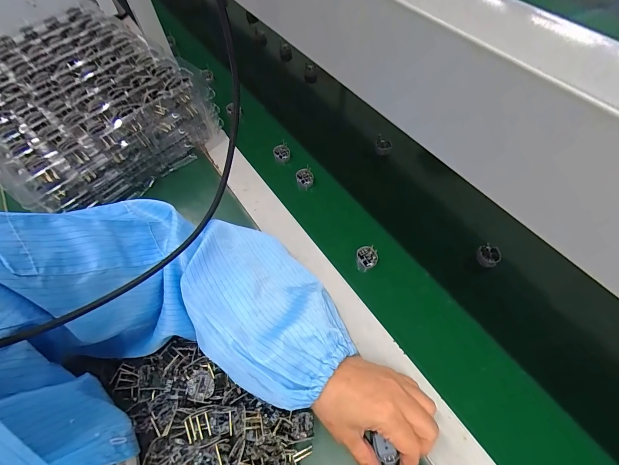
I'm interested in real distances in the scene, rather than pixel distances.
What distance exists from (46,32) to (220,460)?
0.749m

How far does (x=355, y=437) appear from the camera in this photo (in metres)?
0.279

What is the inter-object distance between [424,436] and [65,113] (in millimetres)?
585

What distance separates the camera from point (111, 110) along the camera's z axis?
0.437 meters

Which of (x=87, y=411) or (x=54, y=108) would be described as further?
(x=54, y=108)

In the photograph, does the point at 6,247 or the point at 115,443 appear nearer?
the point at 6,247

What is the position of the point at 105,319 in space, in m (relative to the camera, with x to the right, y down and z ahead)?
(-0.181, 0.077, 0.278)

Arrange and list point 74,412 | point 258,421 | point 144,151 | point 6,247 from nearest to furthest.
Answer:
point 6,247
point 74,412
point 258,421
point 144,151

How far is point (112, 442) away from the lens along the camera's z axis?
24.1 centimetres

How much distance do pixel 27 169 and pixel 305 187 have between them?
1.155 feet

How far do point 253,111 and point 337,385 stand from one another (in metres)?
0.522

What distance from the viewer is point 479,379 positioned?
1.163 ft

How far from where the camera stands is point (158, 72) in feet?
1.549

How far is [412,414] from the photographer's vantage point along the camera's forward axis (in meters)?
0.278

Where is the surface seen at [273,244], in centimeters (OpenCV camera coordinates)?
(-4.6, 1.5, 39.5)

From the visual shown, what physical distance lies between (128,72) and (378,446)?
1.963 feet

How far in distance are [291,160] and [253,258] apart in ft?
0.702

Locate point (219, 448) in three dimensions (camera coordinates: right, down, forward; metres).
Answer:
(-0.083, 0.198, 0.288)

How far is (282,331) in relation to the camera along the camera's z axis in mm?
290

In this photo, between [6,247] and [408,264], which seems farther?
[408,264]

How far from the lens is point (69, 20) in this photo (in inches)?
23.69

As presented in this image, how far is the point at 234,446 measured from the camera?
0.291 metres

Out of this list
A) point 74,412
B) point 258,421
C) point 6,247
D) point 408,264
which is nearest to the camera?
point 6,247
